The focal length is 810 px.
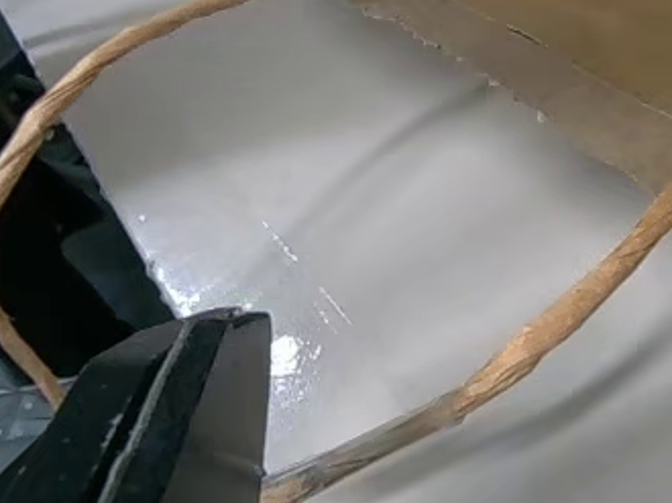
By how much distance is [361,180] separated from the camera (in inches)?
7.57

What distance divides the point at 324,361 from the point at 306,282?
2.2 cm

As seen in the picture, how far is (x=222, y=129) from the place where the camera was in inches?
8.81

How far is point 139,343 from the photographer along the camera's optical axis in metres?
0.086

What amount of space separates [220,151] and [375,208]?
54 mm

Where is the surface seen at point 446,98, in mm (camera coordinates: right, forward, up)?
(27, 194, 37)

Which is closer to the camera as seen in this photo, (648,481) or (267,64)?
(648,481)

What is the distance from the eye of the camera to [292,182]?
7.95 inches

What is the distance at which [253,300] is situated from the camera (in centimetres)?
18.7

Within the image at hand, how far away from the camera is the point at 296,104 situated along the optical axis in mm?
217

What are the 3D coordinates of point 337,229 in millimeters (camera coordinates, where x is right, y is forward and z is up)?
(1, 188, 5)

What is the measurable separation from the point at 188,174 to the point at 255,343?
0.425 ft

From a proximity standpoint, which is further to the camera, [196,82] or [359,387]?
[196,82]

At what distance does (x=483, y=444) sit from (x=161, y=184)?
0.387ft

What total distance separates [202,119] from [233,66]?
1.9cm

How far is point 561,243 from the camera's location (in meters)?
0.158

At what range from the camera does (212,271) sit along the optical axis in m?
0.197

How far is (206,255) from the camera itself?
200mm

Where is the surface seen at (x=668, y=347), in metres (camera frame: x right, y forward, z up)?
(0.060, 0.138, -0.017)

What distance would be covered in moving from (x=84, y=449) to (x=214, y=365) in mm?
16
